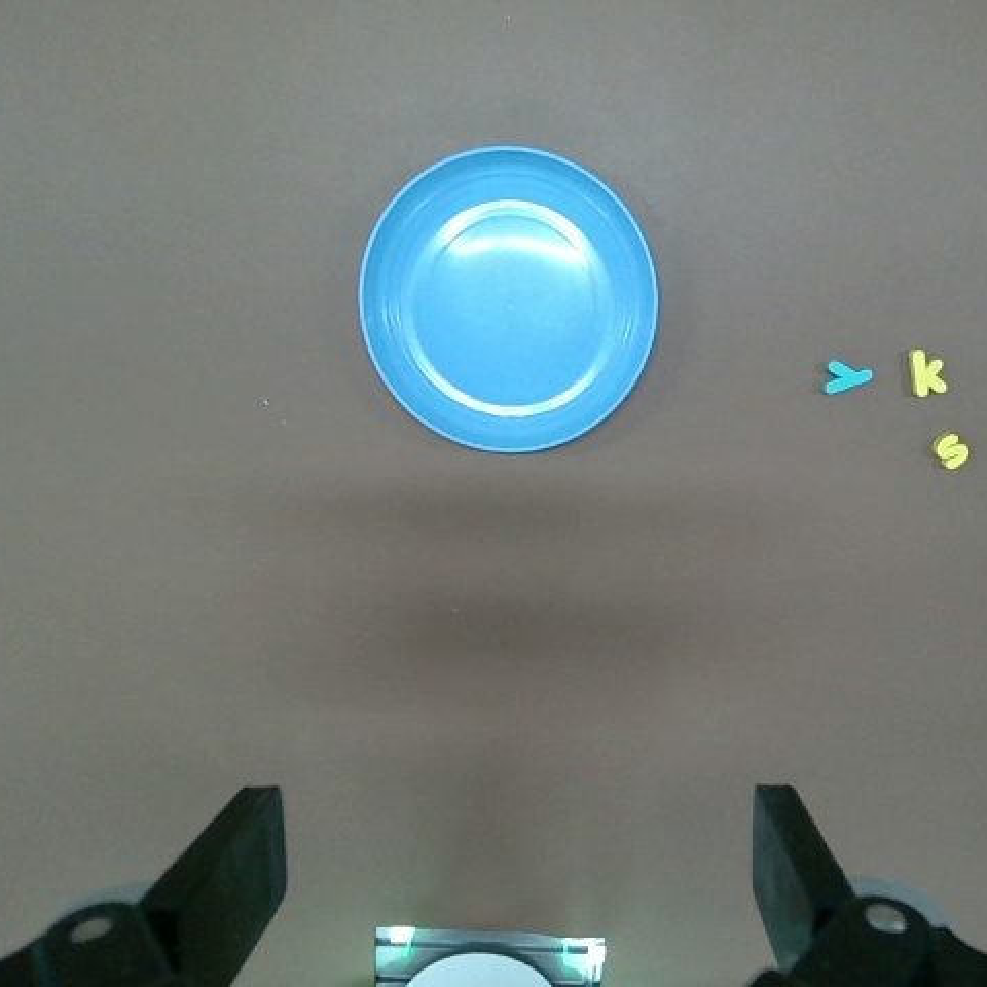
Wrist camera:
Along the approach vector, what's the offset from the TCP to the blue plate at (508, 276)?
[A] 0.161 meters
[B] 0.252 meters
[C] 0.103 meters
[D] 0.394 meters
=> D
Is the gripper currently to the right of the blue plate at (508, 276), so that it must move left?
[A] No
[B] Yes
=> B
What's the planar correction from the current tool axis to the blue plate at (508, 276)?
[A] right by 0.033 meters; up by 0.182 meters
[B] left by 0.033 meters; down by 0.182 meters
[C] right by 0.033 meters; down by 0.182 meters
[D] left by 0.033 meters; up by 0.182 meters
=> D
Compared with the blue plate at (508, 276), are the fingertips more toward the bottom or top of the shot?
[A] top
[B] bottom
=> B
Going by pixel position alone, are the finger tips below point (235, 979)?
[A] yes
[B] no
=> B
